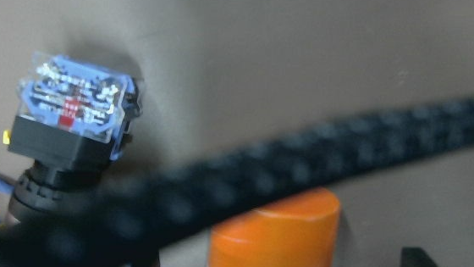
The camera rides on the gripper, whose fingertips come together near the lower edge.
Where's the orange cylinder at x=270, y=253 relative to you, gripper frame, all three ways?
Left: 0.5 cm, up: 1.7 cm, back: 3.1 cm
